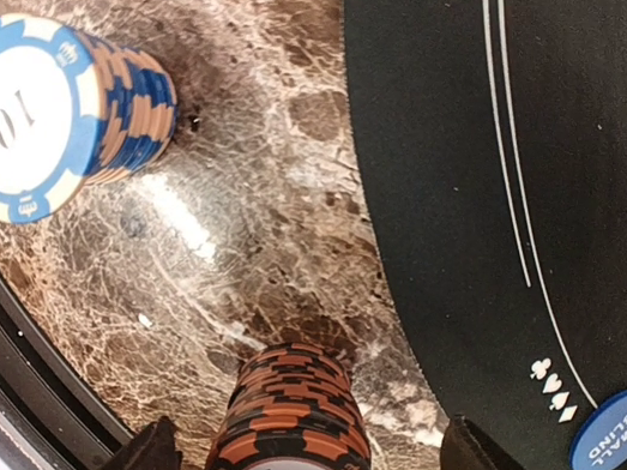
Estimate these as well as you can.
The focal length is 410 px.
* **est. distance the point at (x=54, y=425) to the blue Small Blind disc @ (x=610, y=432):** 9.6 inches
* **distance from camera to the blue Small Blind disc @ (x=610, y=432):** 5.3 inches
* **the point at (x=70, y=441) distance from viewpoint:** 5.5 inches
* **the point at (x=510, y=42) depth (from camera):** 4.3 inches
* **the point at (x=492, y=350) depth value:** 5.1 inches
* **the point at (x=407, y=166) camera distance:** 4.6 inches
